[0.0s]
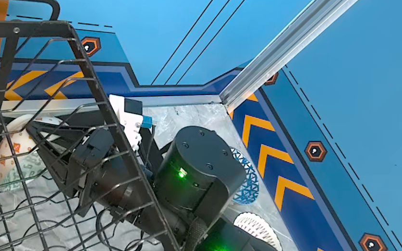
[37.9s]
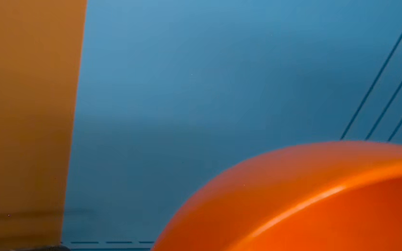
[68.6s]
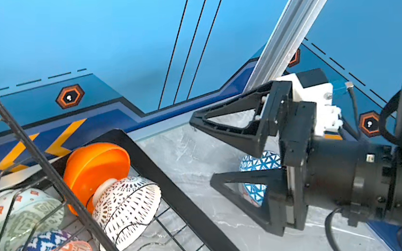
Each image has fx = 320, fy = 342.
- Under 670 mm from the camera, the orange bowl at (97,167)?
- Yep
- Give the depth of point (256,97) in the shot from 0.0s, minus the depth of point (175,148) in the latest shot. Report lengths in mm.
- 250 mm
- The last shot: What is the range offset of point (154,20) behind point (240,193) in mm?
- 106 mm
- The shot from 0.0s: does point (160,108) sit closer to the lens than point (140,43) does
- Nope
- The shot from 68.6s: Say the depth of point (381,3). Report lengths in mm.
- 601 mm
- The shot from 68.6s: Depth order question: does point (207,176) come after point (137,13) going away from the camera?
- Yep
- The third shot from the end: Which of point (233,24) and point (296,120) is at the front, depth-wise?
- Point (233,24)
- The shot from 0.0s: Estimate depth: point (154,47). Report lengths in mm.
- 594 mm
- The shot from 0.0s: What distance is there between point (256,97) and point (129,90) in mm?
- 345 mm
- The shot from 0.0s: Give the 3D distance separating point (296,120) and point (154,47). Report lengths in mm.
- 383 mm
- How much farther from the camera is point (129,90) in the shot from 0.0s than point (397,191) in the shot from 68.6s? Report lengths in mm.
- 406 mm
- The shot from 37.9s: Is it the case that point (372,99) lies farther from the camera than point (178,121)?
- Yep
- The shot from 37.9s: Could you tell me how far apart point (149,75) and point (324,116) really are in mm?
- 217 mm
